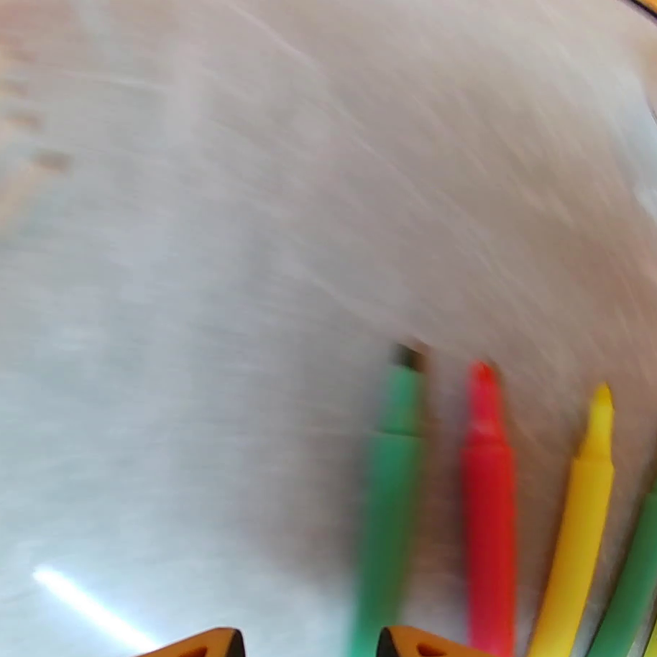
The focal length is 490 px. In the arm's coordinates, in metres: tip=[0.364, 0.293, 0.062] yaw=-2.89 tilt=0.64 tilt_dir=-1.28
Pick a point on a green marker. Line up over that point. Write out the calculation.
Green marker: at (394, 472)
Going straight down, the gripper lands at: (309, 580)
Offset right in the image ≈ 0.024 m
Offset up in the image ≈ 0.033 m
Image right, in the arm's axes = (cos(yaw), sin(yaw)) = (cos(-2.89), sin(-2.89)) = (-0.969, -0.249)
Image up, in the arm's axes = (-sin(yaw), cos(yaw)) = (0.249, -0.969)
Move = offset right × image right + offset up × image up = 0.024 × (-0.969, -0.249) + 0.033 × (0.249, -0.969) = (-0.015, -0.038) m
New position = tip + move = (0.364, 0.293) + (-0.015, -0.038) = (0.349, 0.255) m
Length of the move = √((-0.015)² + (-0.038)²) = 0.041 m
Lined up before the move (within 0.02 m)? 0.041 ≥ 0.02, so no
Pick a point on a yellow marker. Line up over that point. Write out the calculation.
Yellow marker: at (592, 467)
Going straight down, the gripper lands at: (309, 580)
Offset right in the image ≈ 0.090 m
Offset up in the image ≈ 0.030 m
Image right, in the arm's axes = (cos(yaw), sin(yaw)) = (cos(-2.89), sin(-2.89)) = (-0.969, -0.249)
Image up, in the arm's axes = (-sin(yaw), cos(yaw)) = (0.249, -0.969)
Move = offset right × image right + offset up × image up = 0.090 × (-0.969, -0.249) + 0.030 × (0.249, -0.969) = (-0.080, -0.051) m
New position = tip + move = (0.364, 0.293) + (-0.080, -0.051) = (0.284, 0.242) m
Length of the move = √((-0.080)² + (-0.051)²) = 0.095 m
Lined up before the move (within 0.02 m)? 0.095 ≥ 0.02, so no
